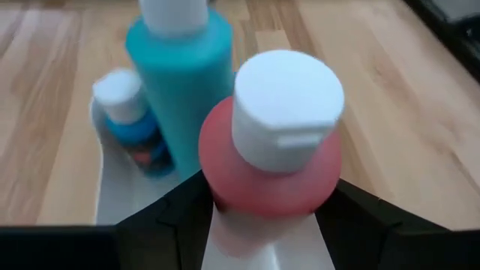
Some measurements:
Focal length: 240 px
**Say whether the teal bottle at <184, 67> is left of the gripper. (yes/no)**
yes

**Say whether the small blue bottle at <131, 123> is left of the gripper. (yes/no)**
yes

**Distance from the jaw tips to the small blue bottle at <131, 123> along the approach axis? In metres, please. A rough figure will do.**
around 0.05 metres

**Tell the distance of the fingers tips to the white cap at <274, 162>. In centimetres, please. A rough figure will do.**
around 5 centimetres

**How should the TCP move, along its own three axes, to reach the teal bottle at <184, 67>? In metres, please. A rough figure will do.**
0.03 metres left / 0.05 metres up / 0.01 metres forward

